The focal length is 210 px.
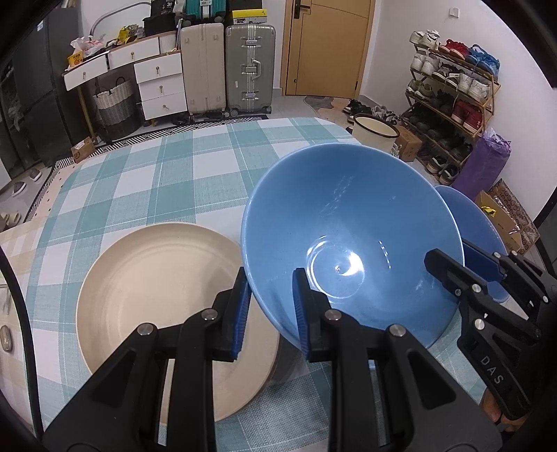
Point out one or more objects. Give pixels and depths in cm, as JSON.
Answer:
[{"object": "beige plates", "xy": [156, 296], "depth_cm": 22.2}, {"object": "large blue bowl", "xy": [352, 239], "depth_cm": 20.9}, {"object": "checked tabletop", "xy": [156, 181], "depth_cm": 37.8}]

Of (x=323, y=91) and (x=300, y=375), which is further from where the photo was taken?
(x=323, y=91)

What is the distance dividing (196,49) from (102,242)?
5.688 ft

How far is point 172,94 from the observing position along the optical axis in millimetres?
1506

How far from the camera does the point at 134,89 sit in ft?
4.854

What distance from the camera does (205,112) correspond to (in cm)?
174.5

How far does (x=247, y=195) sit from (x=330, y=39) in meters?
2.617

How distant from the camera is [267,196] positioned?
0.155 meters

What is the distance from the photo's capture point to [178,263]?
25.0 cm

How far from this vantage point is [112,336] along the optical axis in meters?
0.174

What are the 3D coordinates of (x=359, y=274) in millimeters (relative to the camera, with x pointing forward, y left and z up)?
(197, -88, -57)

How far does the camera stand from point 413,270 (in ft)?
0.545

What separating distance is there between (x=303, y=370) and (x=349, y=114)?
237.5 cm

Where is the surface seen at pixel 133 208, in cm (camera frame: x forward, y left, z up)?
(32.7, 25.2, 1.6)

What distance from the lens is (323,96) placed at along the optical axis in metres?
2.427

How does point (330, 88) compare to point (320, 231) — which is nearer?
point (320, 231)

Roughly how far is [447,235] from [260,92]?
6.467 feet

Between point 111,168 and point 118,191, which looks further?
point 111,168
